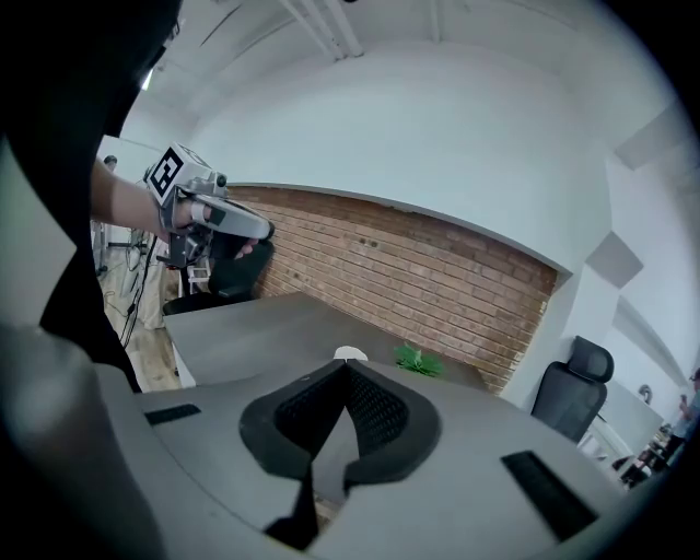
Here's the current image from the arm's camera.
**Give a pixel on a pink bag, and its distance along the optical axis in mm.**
There isn't a pink bag in this view.

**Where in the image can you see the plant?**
(418, 360)

